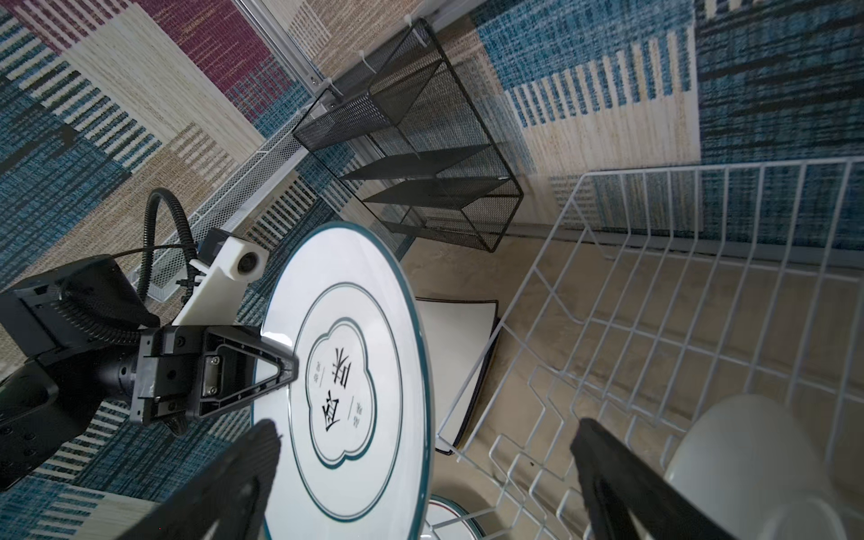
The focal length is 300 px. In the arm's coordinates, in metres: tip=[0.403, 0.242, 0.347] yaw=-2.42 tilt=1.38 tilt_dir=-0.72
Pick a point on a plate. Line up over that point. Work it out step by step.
Plate: pixel (352, 415)
Where the gripper would land: below the picture
Gap right in the picture ≈ -0.080 m
Gap up in the picture ≈ 0.047 m
Picture right, in the arm's axes = (cos(yaw), sin(yaw)) = (cos(-2.42), sin(-2.42)) = (-0.751, -0.661)
Picture up, in the arm's axes = (-sin(yaw), cos(yaw)) = (0.661, -0.751)
Move = gap right × picture right + gap up × picture up = -0.080 × (-0.751, -0.661) + 0.047 × (0.661, -0.751) = (0.091, 0.018) m
Goal = tip + move = (0.403, 0.242) + (0.091, 0.018) = (0.494, 0.260) m
Length of the move = √(0.091² + 0.018²) = 0.093 m
Already lined up (within 0.02 m)? 0.093 ≥ 0.02, so no
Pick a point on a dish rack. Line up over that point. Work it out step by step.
Dish rack: pixel (697, 297)
Where the gripper would land: below the picture
Gap right in the picture ≈ 0.189 m
Gap up in the picture ≈ 0.216 m
Picture right, in the arm's axes = (cos(yaw), sin(yaw)) = (cos(-2.42), sin(-2.42)) = (-0.751, -0.661)
Picture up, in the arm's axes = (-sin(yaw), cos(yaw)) = (0.661, -0.751)
Move = gap right × picture right + gap up × picture up = 0.189 × (-0.751, -0.661) + 0.216 × (0.661, -0.751) = (0.001, -0.287) m
Goal = tip + move = (0.403, 0.242) + (0.001, -0.287) = (0.404, -0.045) m
Length of the move = √(0.001² + (-0.287)²) = 0.287 m
Already lined up (within 0.02 m)? 0.287 ≥ 0.02, so no
